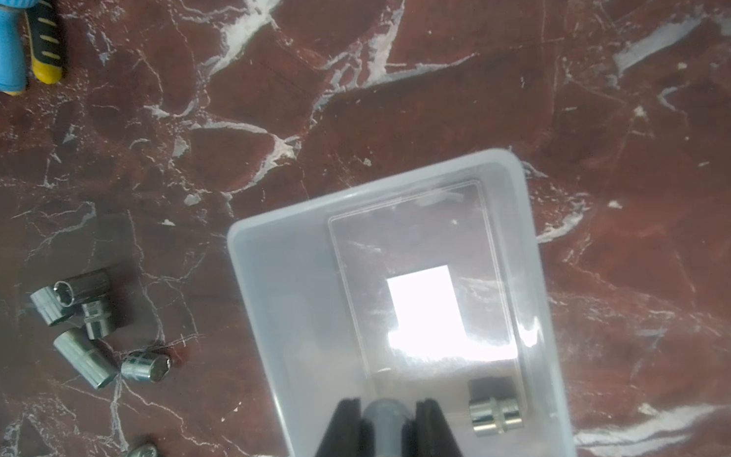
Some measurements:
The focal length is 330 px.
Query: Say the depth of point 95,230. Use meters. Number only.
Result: 0.255
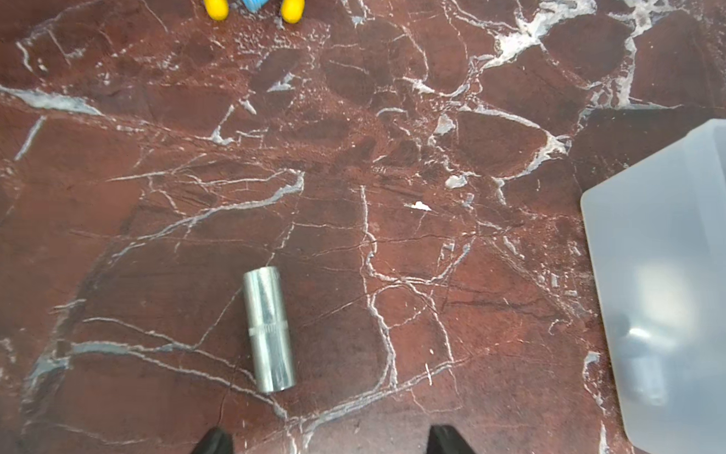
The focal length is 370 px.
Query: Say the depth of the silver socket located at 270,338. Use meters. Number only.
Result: 0.150
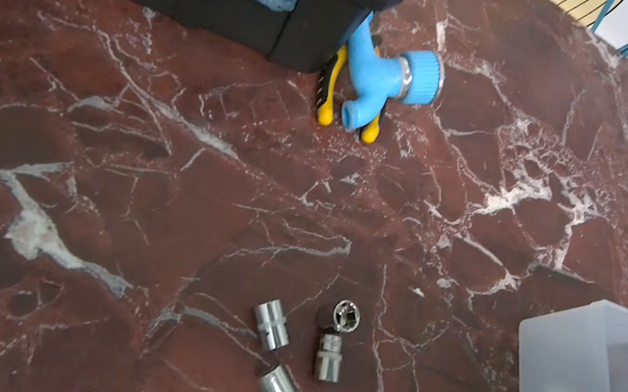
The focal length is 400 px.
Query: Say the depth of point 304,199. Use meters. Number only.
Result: 0.284
